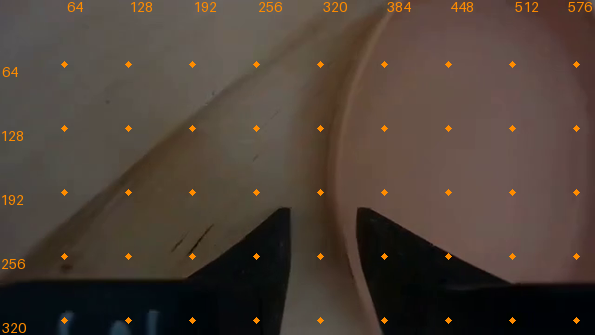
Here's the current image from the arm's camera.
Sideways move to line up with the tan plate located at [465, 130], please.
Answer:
73 mm to the right
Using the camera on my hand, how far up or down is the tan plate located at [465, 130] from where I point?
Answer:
23 mm up
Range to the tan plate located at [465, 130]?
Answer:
151 mm
